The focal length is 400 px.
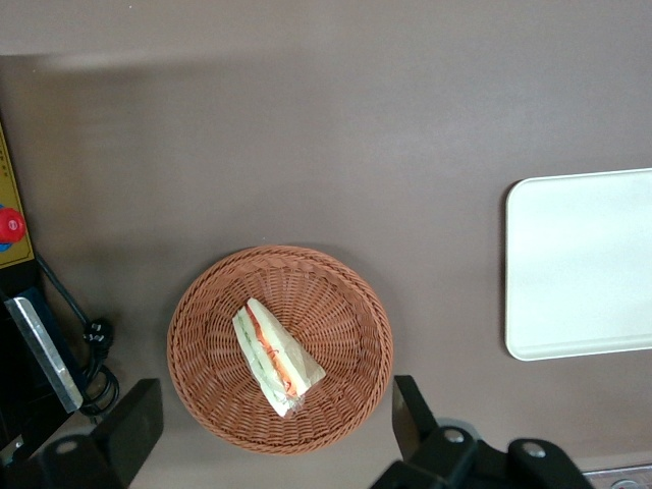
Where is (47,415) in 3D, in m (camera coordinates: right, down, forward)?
(-0.359, 0.211, 0.501)

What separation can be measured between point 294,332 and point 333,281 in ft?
0.293

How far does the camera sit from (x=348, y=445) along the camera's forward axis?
60.4 cm

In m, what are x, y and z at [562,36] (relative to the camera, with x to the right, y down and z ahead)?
(0.300, -0.274, 0.503)

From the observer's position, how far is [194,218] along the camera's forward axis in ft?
1.737

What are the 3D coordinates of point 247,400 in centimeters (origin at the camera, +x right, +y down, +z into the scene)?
(-11.9, 21.8, 57.0)

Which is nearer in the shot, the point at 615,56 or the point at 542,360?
the point at 615,56

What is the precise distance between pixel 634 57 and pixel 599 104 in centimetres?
6.8

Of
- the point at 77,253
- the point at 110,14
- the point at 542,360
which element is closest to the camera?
the point at 110,14

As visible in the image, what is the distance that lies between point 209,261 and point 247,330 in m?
0.112

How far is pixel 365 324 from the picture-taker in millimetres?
538

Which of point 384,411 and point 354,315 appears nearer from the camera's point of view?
point 354,315

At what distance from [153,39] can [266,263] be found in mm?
312

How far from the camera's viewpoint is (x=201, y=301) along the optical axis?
51.2 cm

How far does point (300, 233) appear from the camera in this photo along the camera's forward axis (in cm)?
53.9

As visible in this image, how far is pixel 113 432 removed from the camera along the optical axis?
109mm

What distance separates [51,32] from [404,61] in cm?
43.8

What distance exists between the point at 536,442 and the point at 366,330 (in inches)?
17.53

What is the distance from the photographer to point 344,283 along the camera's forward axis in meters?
0.507

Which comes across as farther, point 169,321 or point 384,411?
point 384,411

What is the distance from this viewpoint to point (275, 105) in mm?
506

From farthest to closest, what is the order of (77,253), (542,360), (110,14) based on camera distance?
(542,360)
(77,253)
(110,14)

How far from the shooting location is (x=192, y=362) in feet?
1.748
